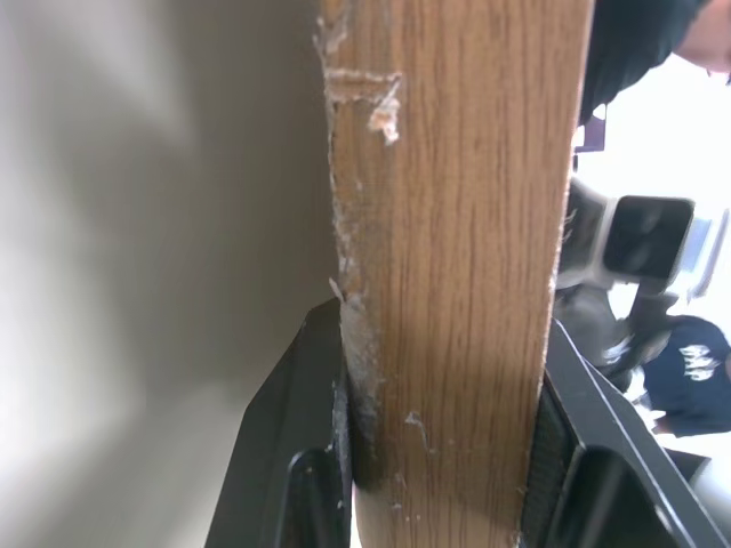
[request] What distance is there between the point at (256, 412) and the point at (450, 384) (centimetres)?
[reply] 2.7 cm
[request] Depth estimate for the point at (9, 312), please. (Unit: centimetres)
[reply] 6.4 cm
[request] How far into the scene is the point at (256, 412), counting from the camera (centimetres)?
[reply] 6.2 cm
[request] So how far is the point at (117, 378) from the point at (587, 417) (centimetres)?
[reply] 7.4 cm
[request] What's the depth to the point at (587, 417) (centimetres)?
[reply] 5.9 cm
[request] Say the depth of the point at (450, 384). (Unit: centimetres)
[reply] 6.0 cm
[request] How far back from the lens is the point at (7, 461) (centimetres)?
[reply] 6.5 cm
